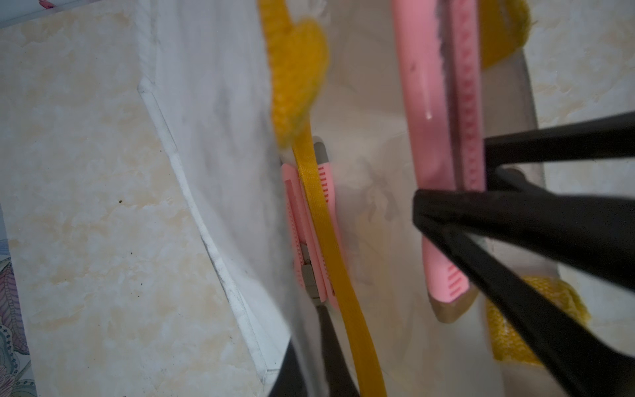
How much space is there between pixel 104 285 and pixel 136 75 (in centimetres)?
25.0

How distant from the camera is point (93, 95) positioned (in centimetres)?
28.0

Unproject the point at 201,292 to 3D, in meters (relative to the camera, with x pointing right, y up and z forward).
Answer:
(-0.141, -0.115, 0.276)

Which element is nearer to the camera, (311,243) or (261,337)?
(311,243)

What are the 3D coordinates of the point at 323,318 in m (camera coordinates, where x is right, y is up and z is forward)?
(0.003, -0.045, 0.085)

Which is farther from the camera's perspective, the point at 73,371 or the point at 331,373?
the point at 73,371

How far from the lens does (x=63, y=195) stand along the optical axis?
28.4 cm

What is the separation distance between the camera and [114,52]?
0.278 m

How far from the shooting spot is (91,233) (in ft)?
0.927

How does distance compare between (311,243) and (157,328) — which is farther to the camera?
(157,328)

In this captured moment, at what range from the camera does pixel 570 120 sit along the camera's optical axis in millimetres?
252

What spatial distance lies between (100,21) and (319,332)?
41.7cm

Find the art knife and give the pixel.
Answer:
(433,137)

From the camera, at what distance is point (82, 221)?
0.928 ft

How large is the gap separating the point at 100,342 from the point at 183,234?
0.560 ft

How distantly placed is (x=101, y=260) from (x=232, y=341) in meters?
0.193

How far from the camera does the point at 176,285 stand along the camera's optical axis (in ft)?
0.911

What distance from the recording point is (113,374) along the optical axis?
28.4cm
